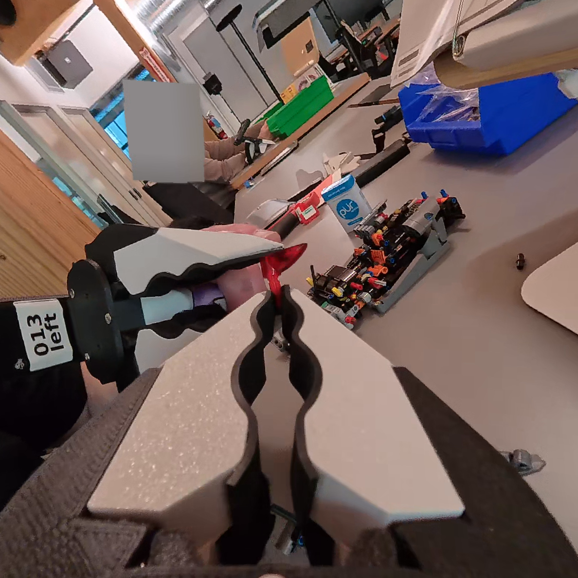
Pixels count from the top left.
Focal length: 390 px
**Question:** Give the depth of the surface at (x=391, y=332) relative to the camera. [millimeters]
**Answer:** 369

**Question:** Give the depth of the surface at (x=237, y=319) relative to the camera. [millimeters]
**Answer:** 111

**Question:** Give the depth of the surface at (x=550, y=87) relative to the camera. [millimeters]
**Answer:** 466

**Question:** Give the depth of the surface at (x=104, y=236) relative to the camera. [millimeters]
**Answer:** 211

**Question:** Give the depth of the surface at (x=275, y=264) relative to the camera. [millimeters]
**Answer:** 154

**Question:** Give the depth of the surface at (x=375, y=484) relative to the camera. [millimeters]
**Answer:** 65

